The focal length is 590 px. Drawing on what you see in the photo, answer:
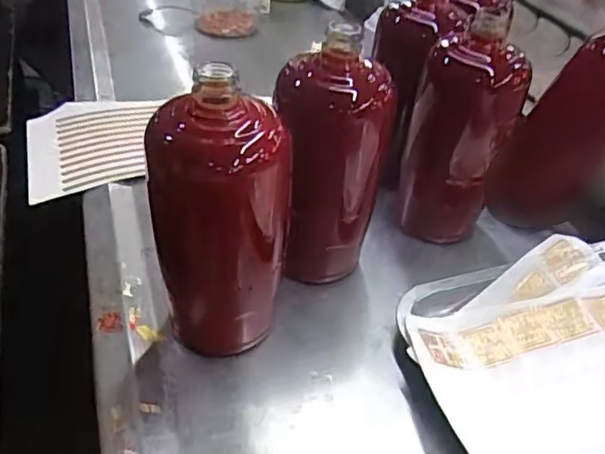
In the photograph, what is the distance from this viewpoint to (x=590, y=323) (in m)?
0.449

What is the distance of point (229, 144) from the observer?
12.51 inches

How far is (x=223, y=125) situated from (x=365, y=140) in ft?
0.407

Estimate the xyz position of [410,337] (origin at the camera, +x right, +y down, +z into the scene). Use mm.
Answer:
(75, 76, 406)

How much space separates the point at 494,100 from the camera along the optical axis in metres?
0.464

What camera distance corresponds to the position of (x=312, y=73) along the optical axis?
15.60 inches

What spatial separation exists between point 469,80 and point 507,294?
169 millimetres

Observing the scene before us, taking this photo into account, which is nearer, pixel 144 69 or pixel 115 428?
pixel 115 428

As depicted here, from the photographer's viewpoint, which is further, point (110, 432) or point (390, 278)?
point (390, 278)

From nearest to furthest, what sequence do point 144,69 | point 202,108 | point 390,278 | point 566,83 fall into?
point 202,108
point 390,278
point 566,83
point 144,69

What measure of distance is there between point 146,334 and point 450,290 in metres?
0.228

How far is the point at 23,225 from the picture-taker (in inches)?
41.97

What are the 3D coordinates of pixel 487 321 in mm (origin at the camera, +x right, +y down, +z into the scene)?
(139, 71, 445)

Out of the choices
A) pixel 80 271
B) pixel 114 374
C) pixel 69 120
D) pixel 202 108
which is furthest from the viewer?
pixel 80 271

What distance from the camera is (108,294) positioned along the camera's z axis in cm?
43.8

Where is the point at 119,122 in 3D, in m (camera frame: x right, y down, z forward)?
(-0.189, -0.108, 0.614)

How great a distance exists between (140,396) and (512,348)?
0.264m

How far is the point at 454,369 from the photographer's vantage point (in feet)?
1.315

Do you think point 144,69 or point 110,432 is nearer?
point 110,432

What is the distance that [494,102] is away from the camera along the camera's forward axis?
1.528 ft

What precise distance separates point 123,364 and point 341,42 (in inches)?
10.13

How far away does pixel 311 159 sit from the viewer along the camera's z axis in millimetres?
412

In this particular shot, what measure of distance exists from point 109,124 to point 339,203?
31.4 cm
